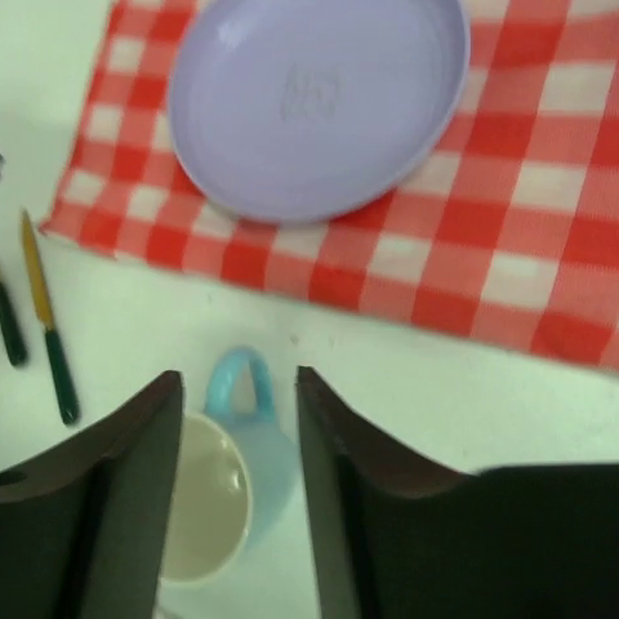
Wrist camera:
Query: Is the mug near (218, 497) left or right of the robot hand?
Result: left
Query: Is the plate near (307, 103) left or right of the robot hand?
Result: right
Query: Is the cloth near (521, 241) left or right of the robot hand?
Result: right
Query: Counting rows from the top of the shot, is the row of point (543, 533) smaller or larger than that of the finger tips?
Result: larger
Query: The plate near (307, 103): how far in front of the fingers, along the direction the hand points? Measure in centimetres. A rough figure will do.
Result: roughly 25 centimetres
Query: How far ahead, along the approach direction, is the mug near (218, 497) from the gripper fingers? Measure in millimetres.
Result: roughly 32 millimetres
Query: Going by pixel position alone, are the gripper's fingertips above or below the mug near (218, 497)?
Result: above
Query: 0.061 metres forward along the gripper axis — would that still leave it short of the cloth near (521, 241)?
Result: yes
